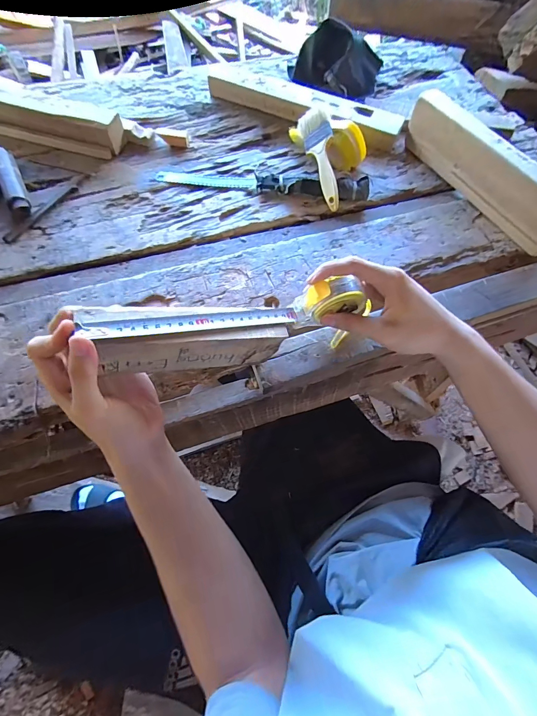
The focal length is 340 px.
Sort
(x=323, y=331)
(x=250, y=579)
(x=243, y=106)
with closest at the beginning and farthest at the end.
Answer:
(x=250, y=579) → (x=323, y=331) → (x=243, y=106)

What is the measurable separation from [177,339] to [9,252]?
13.07 inches

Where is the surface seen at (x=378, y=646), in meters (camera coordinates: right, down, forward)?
(0.082, 0.216, 0.257)

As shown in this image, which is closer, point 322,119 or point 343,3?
point 322,119

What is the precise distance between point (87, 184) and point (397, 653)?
65.9cm

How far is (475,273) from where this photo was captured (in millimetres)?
481

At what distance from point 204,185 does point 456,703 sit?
1.996 ft

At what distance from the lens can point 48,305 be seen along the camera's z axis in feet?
1.387

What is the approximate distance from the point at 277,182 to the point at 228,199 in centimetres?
7.8

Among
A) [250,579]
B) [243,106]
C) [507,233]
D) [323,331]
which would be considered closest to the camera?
[250,579]

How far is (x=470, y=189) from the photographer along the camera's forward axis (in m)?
0.513

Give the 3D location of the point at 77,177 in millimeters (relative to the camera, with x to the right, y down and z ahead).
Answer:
(-293, -278, 528)

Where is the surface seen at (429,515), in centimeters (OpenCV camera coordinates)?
(19.6, 19.2, 41.8)

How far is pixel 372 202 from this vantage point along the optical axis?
0.528 m

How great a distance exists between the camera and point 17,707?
791 millimetres

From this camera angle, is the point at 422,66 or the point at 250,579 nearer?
the point at 250,579

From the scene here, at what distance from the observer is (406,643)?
9.86 inches

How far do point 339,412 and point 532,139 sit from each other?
597 millimetres

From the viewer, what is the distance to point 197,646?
312mm

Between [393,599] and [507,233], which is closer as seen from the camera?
[393,599]

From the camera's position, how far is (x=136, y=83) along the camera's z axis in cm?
64.2

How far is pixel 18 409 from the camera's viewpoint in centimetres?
36.2

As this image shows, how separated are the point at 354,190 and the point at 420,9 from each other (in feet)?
4.762
